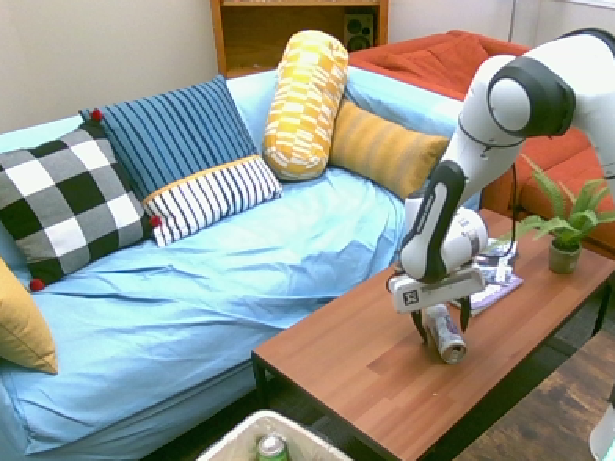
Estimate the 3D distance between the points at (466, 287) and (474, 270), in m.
0.045
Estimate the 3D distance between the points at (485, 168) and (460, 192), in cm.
5.3
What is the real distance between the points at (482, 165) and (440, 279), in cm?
23.0
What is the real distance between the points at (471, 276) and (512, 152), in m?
0.386
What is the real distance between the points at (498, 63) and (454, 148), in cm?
14.9
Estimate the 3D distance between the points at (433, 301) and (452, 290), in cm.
4.5
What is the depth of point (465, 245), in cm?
111.7
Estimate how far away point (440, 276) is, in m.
1.095
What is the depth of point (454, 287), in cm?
129.4
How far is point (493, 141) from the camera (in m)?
0.948
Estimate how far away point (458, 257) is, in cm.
111.1
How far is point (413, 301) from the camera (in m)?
1.289
